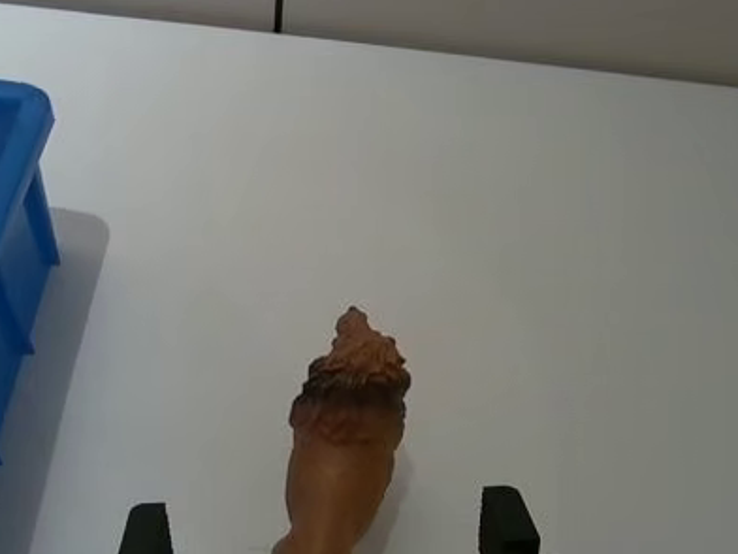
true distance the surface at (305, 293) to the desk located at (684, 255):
17.9 cm
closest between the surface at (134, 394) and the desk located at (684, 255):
the surface at (134, 394)
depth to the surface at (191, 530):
23.6 cm
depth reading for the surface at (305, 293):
31.3 cm
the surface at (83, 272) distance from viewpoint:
30.1 cm
